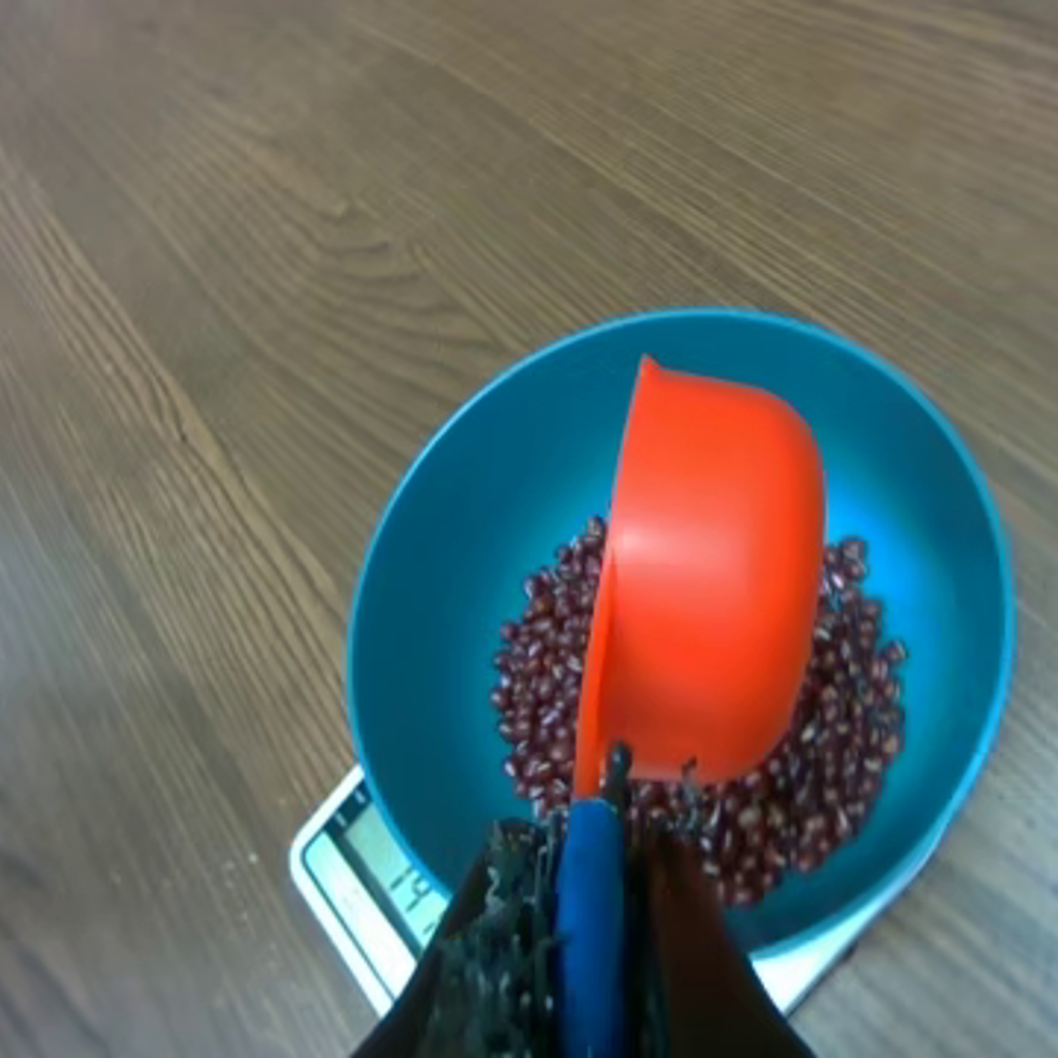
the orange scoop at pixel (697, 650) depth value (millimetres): 121
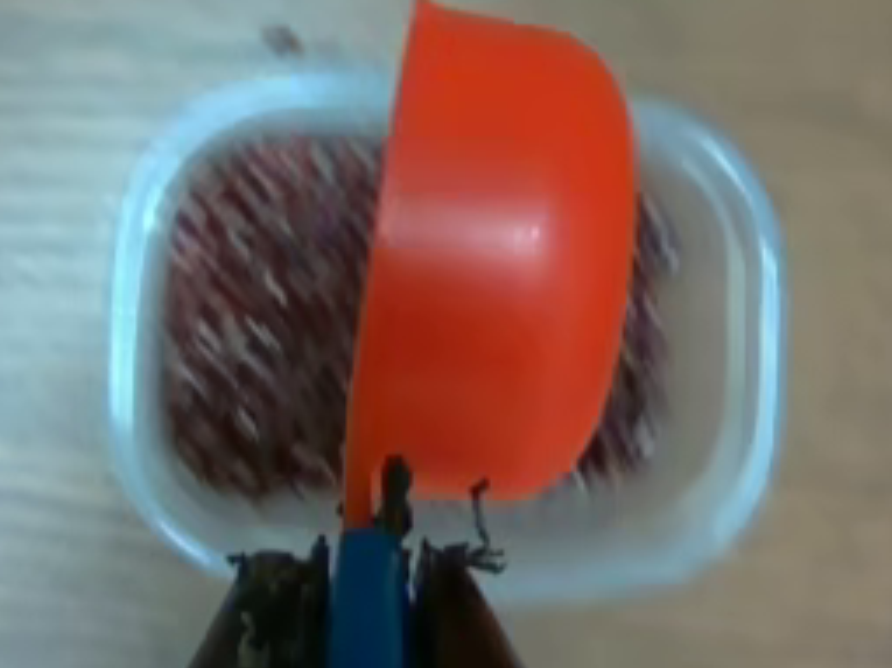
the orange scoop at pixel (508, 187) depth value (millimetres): 121
